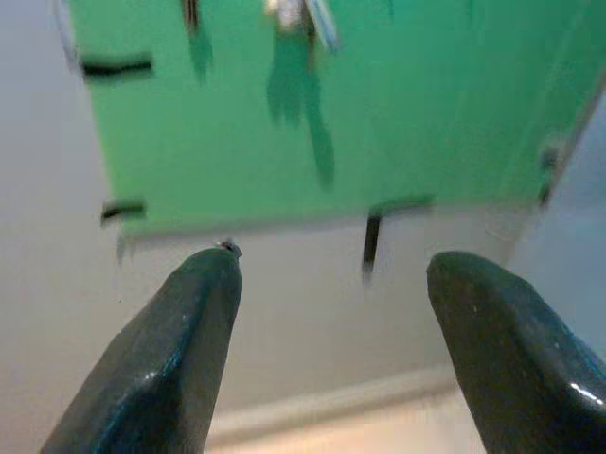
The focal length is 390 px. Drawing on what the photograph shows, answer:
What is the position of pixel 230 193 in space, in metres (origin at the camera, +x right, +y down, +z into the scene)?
(-0.088, -0.040, 0.454)

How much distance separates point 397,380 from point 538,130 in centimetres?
55.7

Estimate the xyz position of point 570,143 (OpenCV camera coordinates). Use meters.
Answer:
(0.390, -0.124, 0.565)

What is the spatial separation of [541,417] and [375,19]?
1.329 feet

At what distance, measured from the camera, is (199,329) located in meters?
0.07

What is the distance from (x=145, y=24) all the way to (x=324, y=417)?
0.77 metres

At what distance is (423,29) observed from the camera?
406 millimetres

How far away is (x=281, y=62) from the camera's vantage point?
15.14 inches

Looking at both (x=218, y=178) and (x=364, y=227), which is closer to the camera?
(x=218, y=178)

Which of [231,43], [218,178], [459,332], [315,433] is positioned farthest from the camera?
[315,433]

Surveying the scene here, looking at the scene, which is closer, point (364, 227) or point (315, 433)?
point (364, 227)

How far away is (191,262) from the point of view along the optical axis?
0.279 ft

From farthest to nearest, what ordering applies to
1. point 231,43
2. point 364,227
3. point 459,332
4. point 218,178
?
point 364,227, point 218,178, point 231,43, point 459,332

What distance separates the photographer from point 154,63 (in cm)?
35.8

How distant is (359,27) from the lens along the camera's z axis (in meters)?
0.39

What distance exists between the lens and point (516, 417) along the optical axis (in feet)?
0.21

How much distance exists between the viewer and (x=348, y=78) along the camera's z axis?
0.41 meters

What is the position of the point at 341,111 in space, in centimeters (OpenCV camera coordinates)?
(4.0, -13.0, 43.3)

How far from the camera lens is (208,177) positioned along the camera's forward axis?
0.43 m

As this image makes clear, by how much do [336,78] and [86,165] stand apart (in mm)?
276

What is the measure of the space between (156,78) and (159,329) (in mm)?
360

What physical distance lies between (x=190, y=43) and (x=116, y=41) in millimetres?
63
